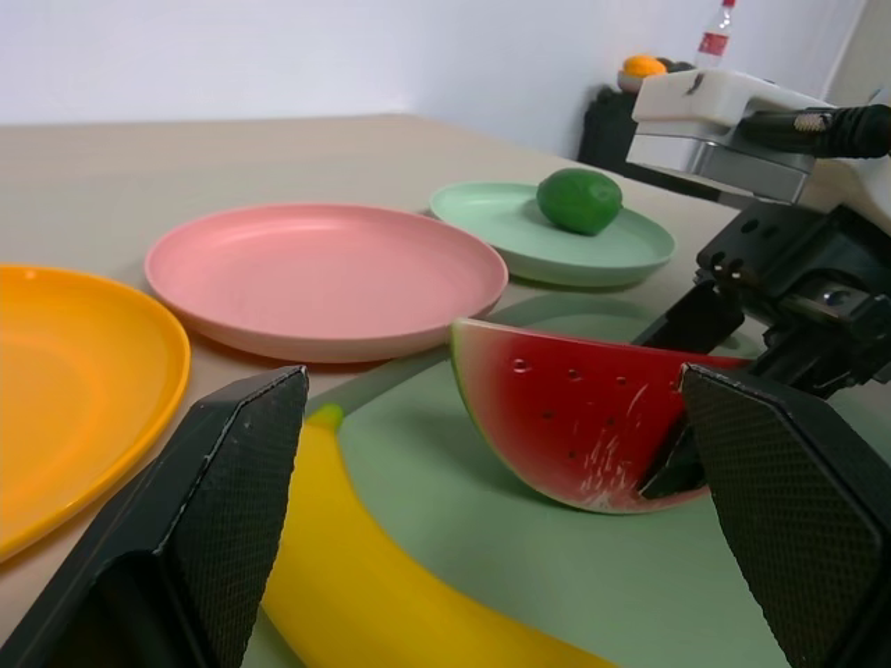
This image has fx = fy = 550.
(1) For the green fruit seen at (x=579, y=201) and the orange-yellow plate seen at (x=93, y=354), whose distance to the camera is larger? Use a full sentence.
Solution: In terms of distance to the camera, between the green fruit seen at (x=579, y=201) and the orange-yellow plate seen at (x=93, y=354) the larger belongs to the green fruit.
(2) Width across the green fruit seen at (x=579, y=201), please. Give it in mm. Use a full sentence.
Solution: The green fruit seen at (x=579, y=201) has a width of 72 mm.
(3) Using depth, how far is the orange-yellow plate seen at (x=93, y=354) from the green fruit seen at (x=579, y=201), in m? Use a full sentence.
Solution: The real-world distance between the orange-yellow plate seen at (x=93, y=354) and the green fruit seen at (x=579, y=201) is approximately 0.364 m.
